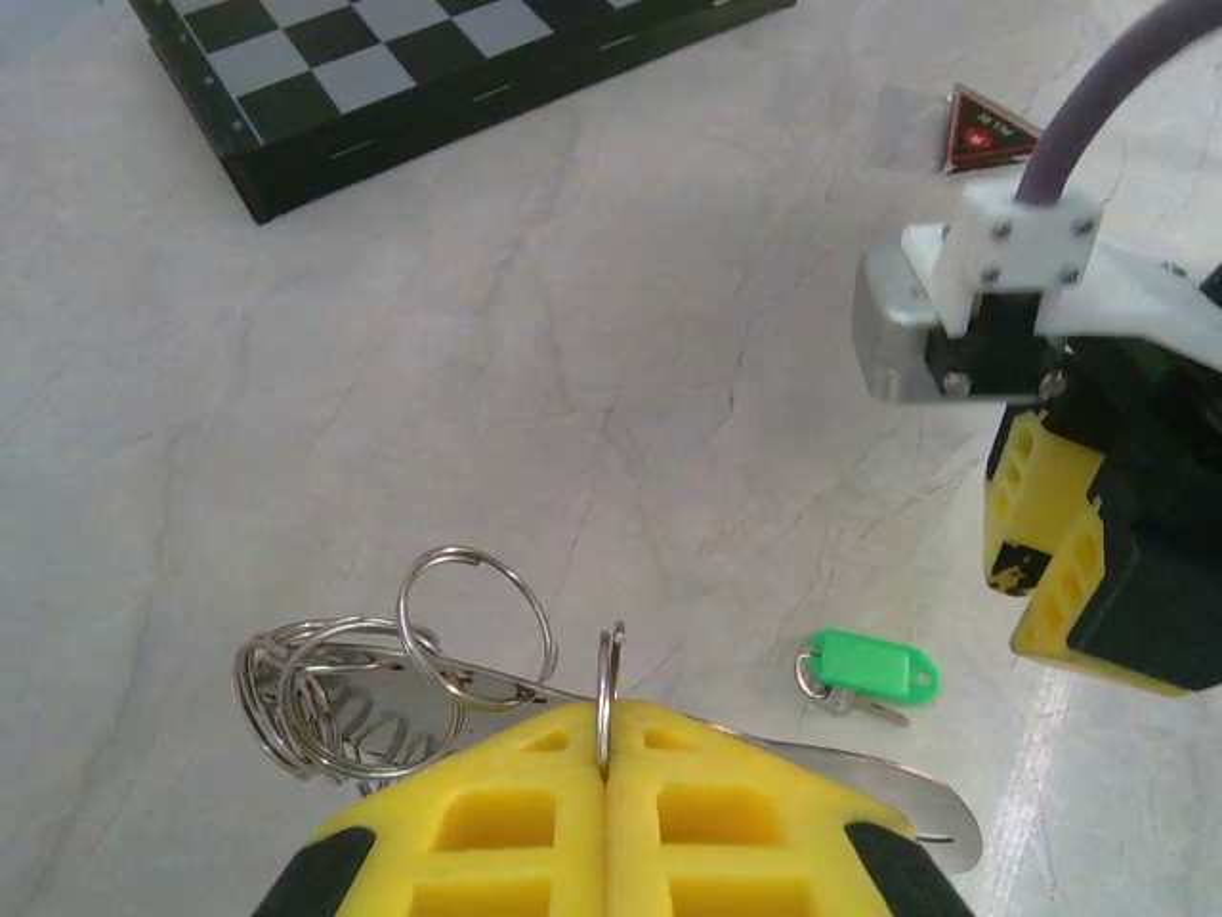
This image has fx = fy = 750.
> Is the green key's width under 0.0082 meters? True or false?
false
